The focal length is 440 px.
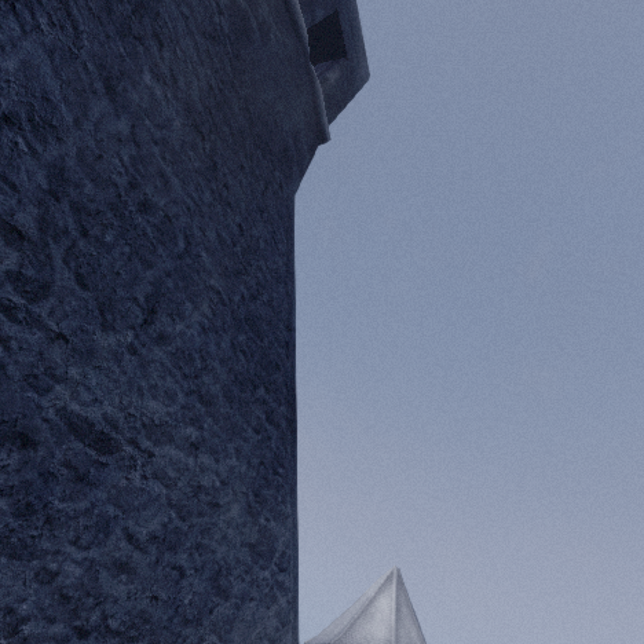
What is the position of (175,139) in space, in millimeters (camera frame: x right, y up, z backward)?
(-1074, 1338, -3311)

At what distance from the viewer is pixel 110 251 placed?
2842 mm

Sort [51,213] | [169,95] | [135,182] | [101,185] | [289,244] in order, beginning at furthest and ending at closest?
1. [289,244]
2. [169,95]
3. [135,182]
4. [101,185]
5. [51,213]

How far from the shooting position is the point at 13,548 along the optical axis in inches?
90.7

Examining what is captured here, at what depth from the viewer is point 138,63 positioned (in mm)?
2991

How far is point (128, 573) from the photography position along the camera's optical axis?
2900 mm

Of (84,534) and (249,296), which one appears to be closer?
(84,534)

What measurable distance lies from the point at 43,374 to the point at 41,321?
0.29 m

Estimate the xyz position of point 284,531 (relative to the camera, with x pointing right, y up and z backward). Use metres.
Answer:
(-0.39, -2.18, -4.55)

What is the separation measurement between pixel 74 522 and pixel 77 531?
6cm

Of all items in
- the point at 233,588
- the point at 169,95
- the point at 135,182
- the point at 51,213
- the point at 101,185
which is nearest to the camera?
the point at 51,213

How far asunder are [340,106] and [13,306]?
5261 millimetres

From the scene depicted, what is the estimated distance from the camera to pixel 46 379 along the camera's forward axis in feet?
8.13

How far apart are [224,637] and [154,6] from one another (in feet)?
16.0

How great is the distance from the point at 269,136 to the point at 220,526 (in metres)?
3.64

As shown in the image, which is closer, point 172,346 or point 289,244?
point 172,346

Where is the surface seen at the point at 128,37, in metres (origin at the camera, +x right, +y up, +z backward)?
(-1.24, 1.82, -2.91)

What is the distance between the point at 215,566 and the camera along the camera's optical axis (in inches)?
143

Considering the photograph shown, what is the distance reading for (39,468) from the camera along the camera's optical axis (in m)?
2.43

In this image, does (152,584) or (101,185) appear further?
(152,584)

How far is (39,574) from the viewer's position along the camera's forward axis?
241 cm

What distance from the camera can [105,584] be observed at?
2751 millimetres

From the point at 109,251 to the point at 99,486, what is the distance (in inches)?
57.4
